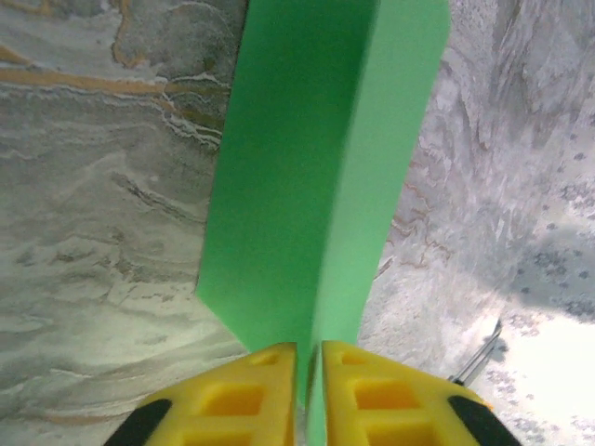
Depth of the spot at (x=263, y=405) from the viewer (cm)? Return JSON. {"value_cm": 6.2}
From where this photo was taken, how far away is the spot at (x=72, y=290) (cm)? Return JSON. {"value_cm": 7.6}
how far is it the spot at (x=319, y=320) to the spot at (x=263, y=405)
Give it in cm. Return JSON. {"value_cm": 3.0}
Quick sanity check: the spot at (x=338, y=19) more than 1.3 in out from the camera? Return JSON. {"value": true}
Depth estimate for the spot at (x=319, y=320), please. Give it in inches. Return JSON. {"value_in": 3.5}
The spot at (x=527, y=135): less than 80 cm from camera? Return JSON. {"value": true}
